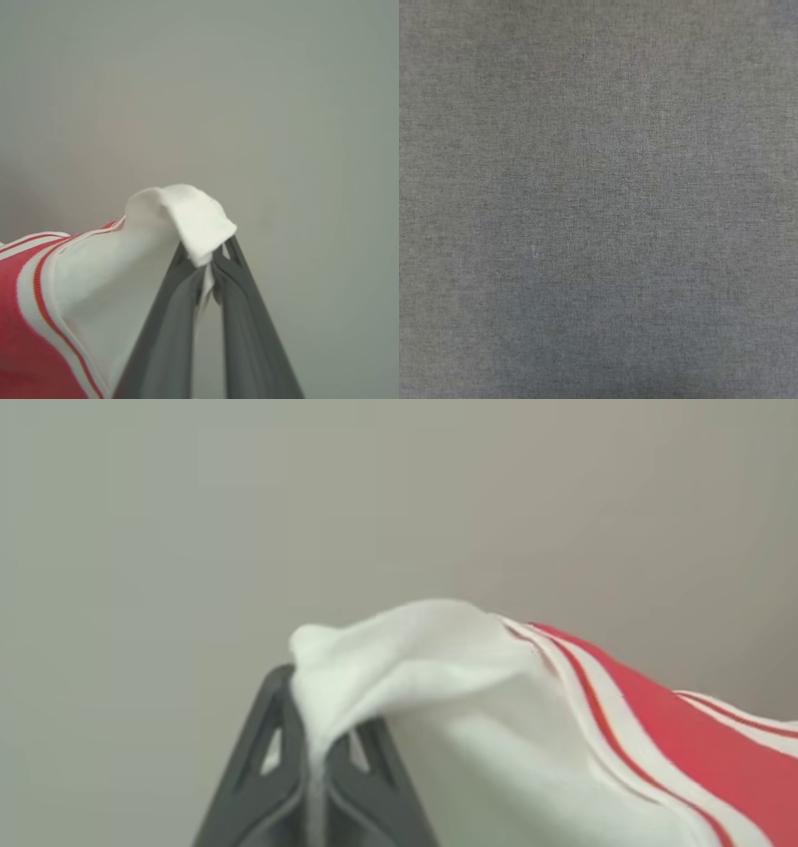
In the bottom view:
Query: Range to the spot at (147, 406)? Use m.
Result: Depth: 0.299 m.
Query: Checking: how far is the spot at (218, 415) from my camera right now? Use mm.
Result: Looks like 309 mm.
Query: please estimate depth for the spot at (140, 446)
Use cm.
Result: It's roughly 30.3 cm from the lens.
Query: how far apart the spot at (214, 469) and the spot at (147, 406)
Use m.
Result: It comes to 0.041 m.
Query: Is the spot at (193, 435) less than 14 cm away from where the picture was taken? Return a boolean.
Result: False
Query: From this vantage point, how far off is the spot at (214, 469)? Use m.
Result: It's about 0.317 m away.
